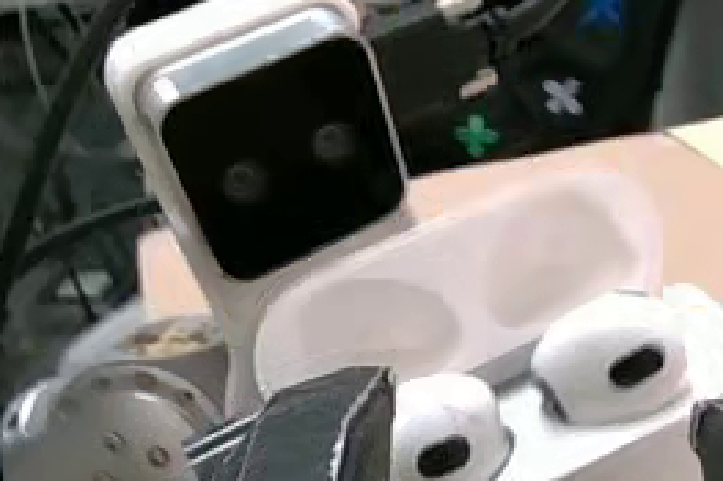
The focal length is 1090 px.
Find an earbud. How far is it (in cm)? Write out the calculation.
Pixel: (611, 361)
Edge pixels: (531, 360), (685, 360)
Apparent size = 685 - 531 = 154 px
True size ≈ 2.4 cm
Distance from the camera = focal length · true size / apparent size = 1090 · 2.4 / 154 = 17.0 cm
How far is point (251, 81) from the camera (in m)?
0.184
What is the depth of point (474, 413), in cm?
16.2
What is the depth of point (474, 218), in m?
0.189
